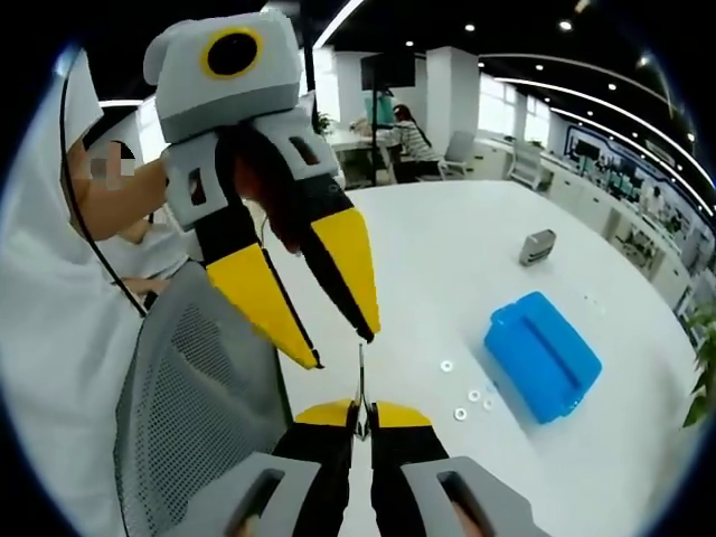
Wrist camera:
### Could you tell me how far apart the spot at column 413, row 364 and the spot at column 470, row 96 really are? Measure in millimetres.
4644

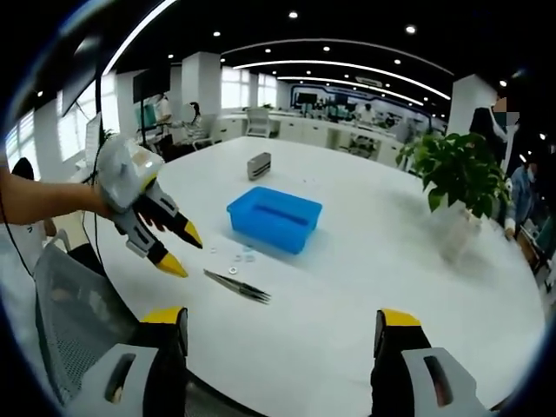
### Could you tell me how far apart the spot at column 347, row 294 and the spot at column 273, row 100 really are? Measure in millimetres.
7010

